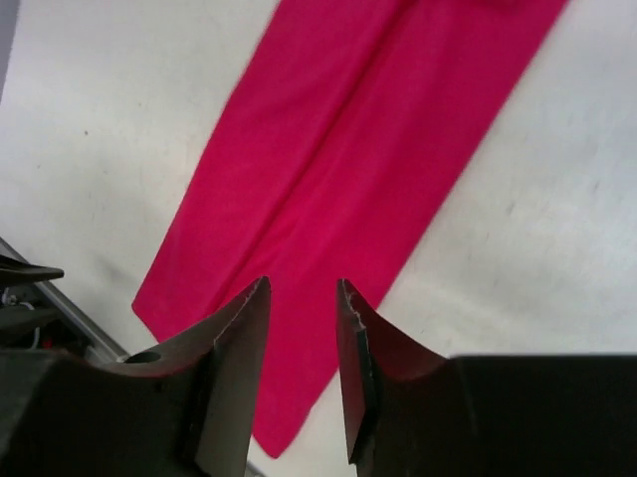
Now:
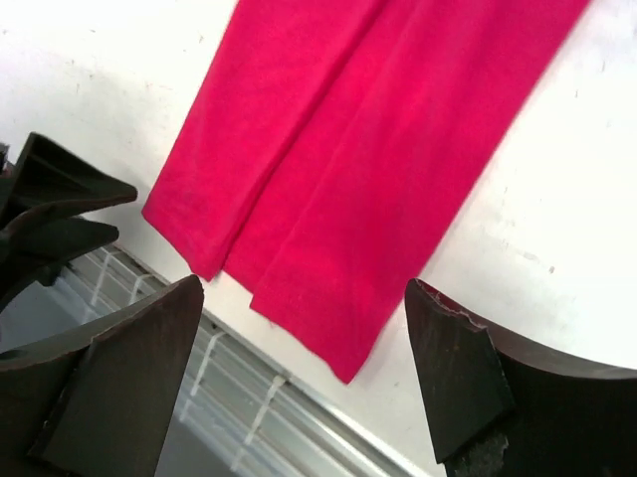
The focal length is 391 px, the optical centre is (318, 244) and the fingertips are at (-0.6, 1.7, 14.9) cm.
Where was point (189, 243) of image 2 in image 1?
[165, 335]
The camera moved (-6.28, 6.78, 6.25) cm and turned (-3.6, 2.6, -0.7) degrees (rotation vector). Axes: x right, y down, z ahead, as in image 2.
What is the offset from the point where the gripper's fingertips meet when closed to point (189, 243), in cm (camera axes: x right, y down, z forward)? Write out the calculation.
Same point in image 1: (165, 335)
Lens distortion: small
With the camera's turn undone = (165, 335) rotated by (3.6, -2.6, 0.7) degrees = (145, 309)
Parallax in y = 309 - 243 = 66 px
Pixels from centre = 309 - 244 = 65 px
Depth = (focal length * move down - pixels from centre * move ahead) / parallax = (391 * 6.78 - 65 * 6.25) / 66 = (2650.98 - 406.25) / 66 = 2244.73 / 66 = 34.0 cm
Right of the camera = (x - centre x) * depth / focal length = (189 - 318) * 34.0 / 391 = -11.2 cm
Down from the camera = (y - centre y) * depth / focal length = (243 - 244) * 34.0 / 391 = -0.1 cm
From the fingertips = (right, down, depth) - fingertips = (-11.2, -0.1, 34.0) - (-0.6, 1.7, 14.9) = (-10.6, -1.8, 19.1) cm
Would the fingertips close on that exact spot? no
